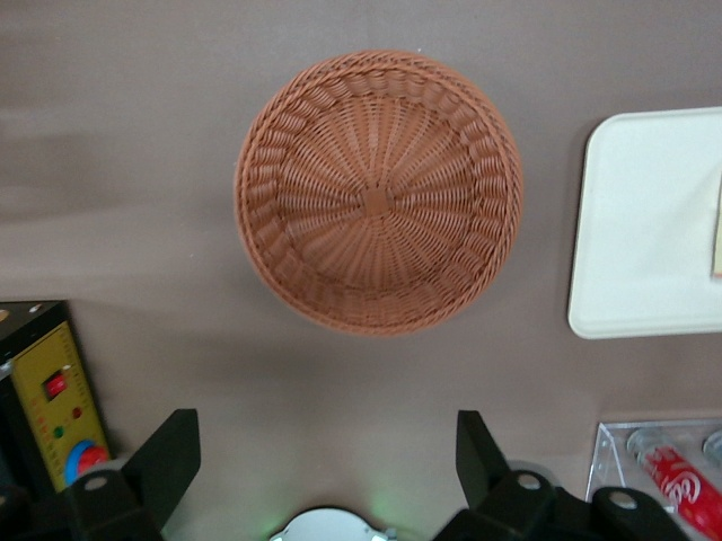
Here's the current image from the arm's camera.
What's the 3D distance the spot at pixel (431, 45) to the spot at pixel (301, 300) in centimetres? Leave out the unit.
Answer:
29.9
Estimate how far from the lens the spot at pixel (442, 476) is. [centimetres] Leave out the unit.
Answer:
65.0
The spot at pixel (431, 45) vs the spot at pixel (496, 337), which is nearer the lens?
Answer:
spot at pixel (431, 45)
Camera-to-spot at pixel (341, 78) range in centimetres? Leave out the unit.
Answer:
40.6
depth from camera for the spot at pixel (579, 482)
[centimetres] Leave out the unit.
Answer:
65.2
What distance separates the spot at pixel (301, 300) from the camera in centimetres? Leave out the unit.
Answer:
49.1
